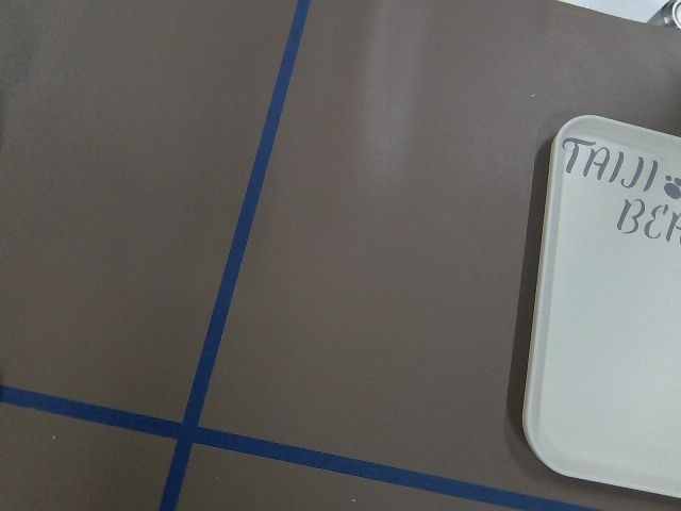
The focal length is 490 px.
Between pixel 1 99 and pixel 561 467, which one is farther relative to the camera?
pixel 1 99

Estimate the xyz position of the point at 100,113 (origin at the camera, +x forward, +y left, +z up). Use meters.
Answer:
(0.356, 0.173, 0.105)

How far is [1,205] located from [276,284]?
0.632ft

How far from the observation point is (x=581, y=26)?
421mm

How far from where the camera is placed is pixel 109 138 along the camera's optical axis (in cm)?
35.3

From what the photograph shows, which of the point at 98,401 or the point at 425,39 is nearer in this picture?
the point at 98,401

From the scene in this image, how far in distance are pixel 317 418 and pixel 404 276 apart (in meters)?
0.114

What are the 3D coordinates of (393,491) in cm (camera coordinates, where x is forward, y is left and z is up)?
(31.7, -3.3, -14.9)

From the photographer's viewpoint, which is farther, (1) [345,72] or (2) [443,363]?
(1) [345,72]

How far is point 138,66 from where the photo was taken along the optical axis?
369 millimetres

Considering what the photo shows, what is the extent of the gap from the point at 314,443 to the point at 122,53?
12.33 inches

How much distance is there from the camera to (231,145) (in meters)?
0.361

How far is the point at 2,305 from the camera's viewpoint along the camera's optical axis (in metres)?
0.319

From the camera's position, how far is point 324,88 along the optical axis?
1.248ft

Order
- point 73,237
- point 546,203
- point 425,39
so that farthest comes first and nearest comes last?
point 425,39
point 546,203
point 73,237

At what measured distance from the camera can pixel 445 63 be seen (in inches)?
15.62

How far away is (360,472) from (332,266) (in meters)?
0.136

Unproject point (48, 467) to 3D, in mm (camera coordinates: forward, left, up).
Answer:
(300, 178, -128)

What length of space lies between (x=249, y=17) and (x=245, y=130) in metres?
0.098

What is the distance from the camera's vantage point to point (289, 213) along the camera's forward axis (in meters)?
0.354

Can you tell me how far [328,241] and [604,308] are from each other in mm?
206

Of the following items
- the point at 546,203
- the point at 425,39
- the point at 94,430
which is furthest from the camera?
the point at 425,39

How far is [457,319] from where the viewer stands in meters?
0.347
